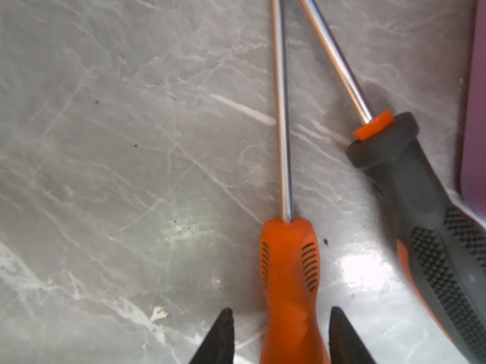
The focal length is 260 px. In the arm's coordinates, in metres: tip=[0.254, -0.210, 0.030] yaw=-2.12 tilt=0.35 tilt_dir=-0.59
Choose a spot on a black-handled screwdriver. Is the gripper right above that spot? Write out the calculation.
Black-handled screwdriver: pixel (452, 263)
Where the gripper would land: (279, 325)
Offset right in the image ≈ 0.055 m
Offset up in the image ≈ 0.025 m
Image right, in the arm's axes = (cos(yaw), sin(yaw)) = (cos(-2.12), sin(-2.12)) = (-0.522, -0.853)
Image up, in the arm's axes = (-sin(yaw), cos(yaw)) = (0.853, -0.522)
Move = offset right * image right + offset up * image up = 0.055 * (-0.522, -0.853) + 0.025 * (0.853, -0.522) = (-0.007, -0.060) m
Target = tip + move = (0.254, -0.210) + (-0.007, -0.060) = (0.247, -0.270) m
Distance to move = sqrt((-0.007)^2 + (-0.060)^2) = 0.060 m
Lined up (within 0.02 m)? 0.060 >= 0.02, so no
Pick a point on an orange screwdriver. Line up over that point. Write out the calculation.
Orange screwdriver: pixel (295, 358)
Where the gripper would land: (279, 325)
Offset right in the image ≈ 0.006 m
Offset up in the image ≈ -0.009 m
Image right, in the arm's axes = (cos(yaw), sin(yaw)) = (cos(-2.12), sin(-2.12)) = (-0.522, -0.853)
Image up, in the arm's axes = (-sin(yaw), cos(yaw)) = (0.853, -0.522)
Move = offset right * image right + offset up * image up = 0.006 * (-0.522, -0.853) + (-0.009) * (0.853, -0.522) = (-0.011, 0.000) m
Target = tip + move = (0.254, -0.210) + (-0.011, 0.000) = (0.243, -0.210) m
Distance to move = sqrt((-0.011)^2 + 0.000^2) = 0.011 m
Lined up already (within 0.02 m)? 0.011 < 0.02, so yes
